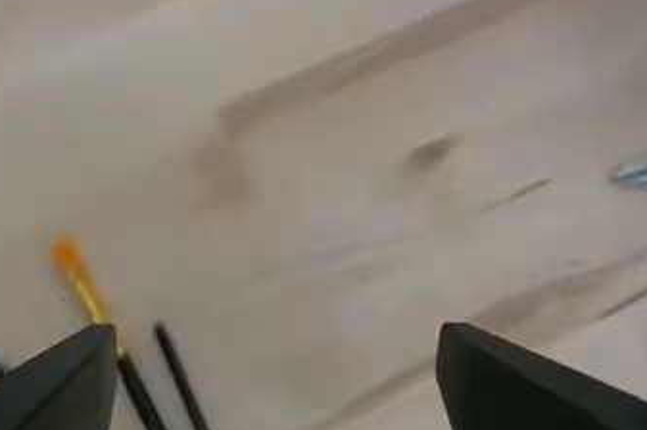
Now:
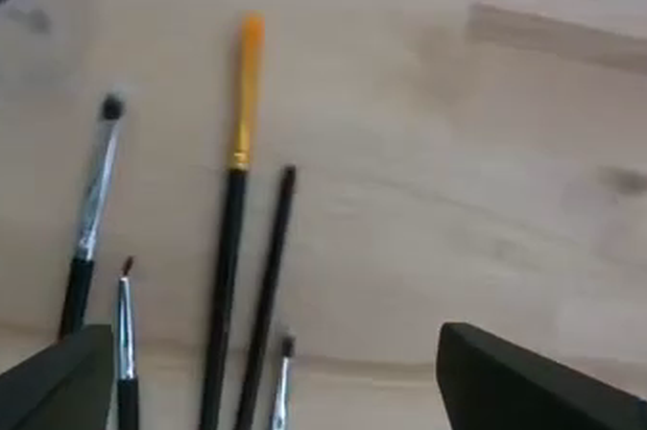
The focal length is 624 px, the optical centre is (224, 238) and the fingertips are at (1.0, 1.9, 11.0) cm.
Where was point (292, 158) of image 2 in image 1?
[155, 318]
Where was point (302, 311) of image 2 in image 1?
[236, 425]
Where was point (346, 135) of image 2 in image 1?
[183, 273]
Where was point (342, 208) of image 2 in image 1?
[214, 327]
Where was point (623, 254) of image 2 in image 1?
[456, 213]
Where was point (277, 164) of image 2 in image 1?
[146, 329]
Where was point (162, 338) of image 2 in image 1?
out of view
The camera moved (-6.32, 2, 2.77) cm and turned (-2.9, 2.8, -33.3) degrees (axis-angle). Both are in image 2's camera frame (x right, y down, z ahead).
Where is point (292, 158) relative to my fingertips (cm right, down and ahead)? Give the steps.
Match in image 1: (155, 318)
Lens distortion: small
With the camera's turn undone = (155, 318) rotated by (2.9, -2.8, 33.3) degrees = (102, 229)
Parallax in x = 102 - 292 = -190 px
Pixels from centre = 102 - 224 = -122 px
Depth = (focal length * move right - pixels from centre * move ahead) / parallax = (624 * (-6.32) - (-122) * 2.77) / (-190) = (-3943.68 - (-337.94)) / (-190) = -3605.74 / (-190) = 19.0 cm
Right of the camera = (x - centre x) * depth / focal length = (292 - 224) * 19.0 / 624 = 2.1 cm
Down from the camera = (y - centre y) * depth / focal length = (158 - 238) * 19.0 / 624 = -2.4 cm
From the fingertips = (right, down, depth) - fingertips = (2.1, -2.4, 19.0) - (1.0, 1.9, 11.0) = (1.1, -4.3, 8.0) cm
Between the fingers? no
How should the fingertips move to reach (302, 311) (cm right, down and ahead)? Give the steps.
Match in image 1: (236, 425)
Lens distortion: small
With the camera's turn undone = (236, 425) rotated by (2.9, -2.8, 33.3) degrees = (112, 361)
Parallax in x = 112 - 302 = -190 px
Pixels from centre = 112 - 224 = -112 px
Depth = (focal length * move right - pixels from centre * move ahead) / parallax = (624 * (-6.32) - (-112) * 2.77) / (-190) = (-3943.68 - (-310.24)) / (-190) = -3633.44 / (-190) = 19.1 cm
Right of the camera = (x - centre x) * depth / focal length = (302 - 224) * 19.1 / 624 = 2.4 cm
Down from the camera = (y - centre y) * depth / focal length = (311 - 238) * 19.1 / 624 = 2.2 cm
From the fingertips = (right, down, depth) - fingertips = (2.4, 2.2, 19.1) - (1.0, 1.9, 11.0) = (1.4, 0.3, 8.1) cm
Between the fingers? no
